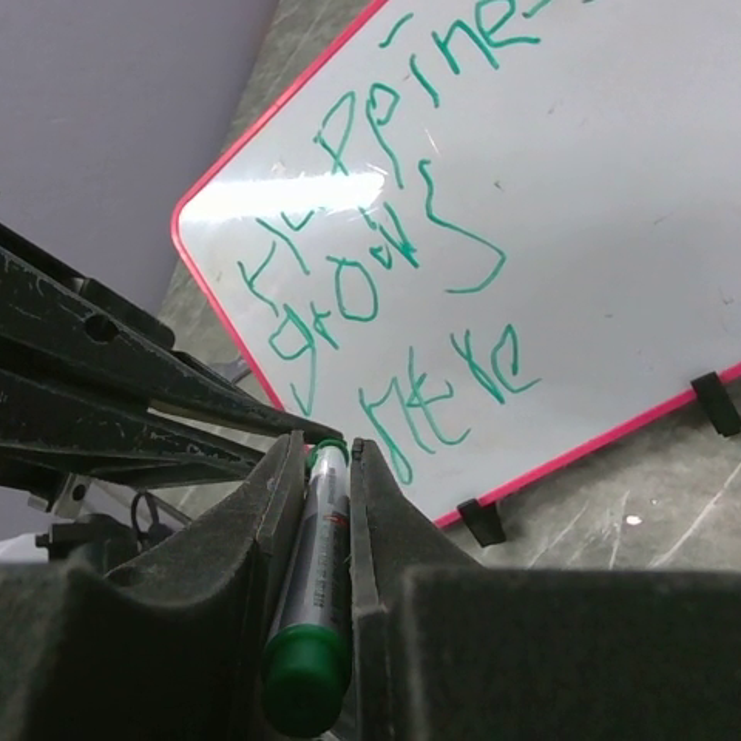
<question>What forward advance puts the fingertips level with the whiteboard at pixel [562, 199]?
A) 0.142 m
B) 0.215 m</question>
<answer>B)</answer>
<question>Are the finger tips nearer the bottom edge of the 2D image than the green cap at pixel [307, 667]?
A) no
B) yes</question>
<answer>A)</answer>
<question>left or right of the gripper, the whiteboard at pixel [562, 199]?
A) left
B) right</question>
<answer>B)</answer>
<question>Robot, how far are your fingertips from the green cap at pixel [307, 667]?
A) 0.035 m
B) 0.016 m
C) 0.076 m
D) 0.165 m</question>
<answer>C)</answer>
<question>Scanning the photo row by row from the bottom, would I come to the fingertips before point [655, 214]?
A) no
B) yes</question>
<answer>B)</answer>
